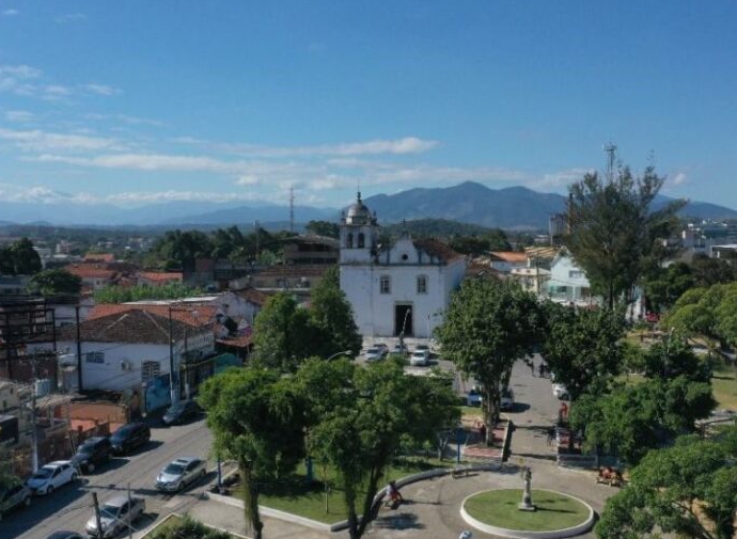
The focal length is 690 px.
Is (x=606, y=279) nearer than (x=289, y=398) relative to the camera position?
No

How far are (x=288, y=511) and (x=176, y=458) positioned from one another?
6725 mm

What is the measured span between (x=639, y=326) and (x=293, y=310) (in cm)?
3312

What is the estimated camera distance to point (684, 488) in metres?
12.3

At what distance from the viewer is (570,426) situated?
82.3 ft

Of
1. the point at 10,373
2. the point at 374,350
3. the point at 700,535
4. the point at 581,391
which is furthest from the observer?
the point at 374,350

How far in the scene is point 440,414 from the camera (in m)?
19.2

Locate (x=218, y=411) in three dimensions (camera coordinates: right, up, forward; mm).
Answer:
(-3763, -3566, 17400)

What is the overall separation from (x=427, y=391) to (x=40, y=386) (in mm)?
16387

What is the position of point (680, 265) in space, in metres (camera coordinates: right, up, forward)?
(26.42, 0.35, 57.88)

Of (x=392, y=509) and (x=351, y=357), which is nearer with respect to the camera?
(x=392, y=509)

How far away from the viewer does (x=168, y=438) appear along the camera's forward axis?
29.4 meters

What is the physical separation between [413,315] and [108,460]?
30.7 meters

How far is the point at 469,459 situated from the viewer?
26325 millimetres

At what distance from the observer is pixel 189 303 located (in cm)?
4968

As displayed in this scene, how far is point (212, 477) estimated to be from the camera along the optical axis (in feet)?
81.8

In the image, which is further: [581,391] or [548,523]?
[581,391]

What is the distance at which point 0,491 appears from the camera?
15.2 metres

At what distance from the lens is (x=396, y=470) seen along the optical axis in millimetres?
24979

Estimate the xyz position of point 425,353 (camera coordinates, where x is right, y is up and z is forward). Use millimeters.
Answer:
(3700, -5459, 44576)

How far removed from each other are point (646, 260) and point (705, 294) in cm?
1072

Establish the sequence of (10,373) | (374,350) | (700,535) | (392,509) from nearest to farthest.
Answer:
1. (700,535)
2. (392,509)
3. (10,373)
4. (374,350)

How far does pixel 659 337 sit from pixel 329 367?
35500 millimetres
